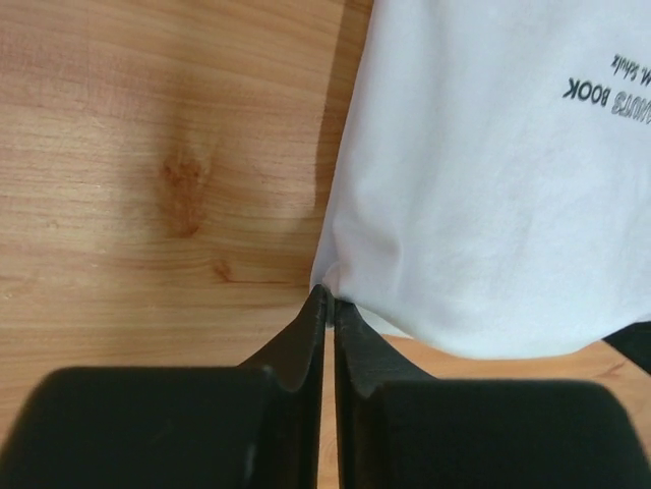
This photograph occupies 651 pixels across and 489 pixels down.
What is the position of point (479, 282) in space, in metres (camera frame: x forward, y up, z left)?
(0.152, -0.013, -0.056)

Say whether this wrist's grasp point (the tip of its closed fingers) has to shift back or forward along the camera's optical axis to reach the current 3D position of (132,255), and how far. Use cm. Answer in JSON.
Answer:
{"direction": "back", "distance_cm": 2.6}

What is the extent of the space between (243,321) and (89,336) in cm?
5.0

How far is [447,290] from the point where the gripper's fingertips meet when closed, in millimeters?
45

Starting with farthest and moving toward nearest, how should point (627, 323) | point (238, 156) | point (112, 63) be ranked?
point (627, 323), point (238, 156), point (112, 63)

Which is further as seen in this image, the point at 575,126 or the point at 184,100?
the point at 575,126

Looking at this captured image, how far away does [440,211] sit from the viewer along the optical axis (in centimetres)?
14.2

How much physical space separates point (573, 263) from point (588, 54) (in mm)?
79

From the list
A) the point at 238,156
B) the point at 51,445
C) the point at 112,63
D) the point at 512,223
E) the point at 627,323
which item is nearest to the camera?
the point at 51,445

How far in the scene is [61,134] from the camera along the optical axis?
105 mm

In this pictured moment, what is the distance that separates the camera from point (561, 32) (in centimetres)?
13.0

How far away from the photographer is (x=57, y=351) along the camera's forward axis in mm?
126

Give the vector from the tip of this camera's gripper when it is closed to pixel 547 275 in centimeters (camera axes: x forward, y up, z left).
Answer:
(1.1, 0.9, -8.9)

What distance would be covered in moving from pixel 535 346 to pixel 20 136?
0.197 meters

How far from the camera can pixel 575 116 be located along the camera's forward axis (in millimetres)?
141

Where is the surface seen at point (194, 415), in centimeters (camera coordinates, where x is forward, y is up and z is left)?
(3.1, -1.3, 1.1)

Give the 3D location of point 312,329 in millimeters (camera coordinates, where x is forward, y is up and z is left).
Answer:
(103, -21, 5)

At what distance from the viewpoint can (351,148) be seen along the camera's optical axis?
0.130 m

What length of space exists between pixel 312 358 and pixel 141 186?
7.4 cm

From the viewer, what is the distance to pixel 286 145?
0.418ft

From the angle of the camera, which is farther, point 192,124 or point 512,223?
point 512,223

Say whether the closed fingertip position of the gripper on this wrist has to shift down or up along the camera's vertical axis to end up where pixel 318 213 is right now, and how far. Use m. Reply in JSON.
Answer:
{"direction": "up", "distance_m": 0.032}

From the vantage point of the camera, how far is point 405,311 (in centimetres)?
14.9

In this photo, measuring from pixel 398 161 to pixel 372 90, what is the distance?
0.025 meters

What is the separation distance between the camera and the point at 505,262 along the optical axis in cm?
15.3

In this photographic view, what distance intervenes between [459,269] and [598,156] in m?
0.068
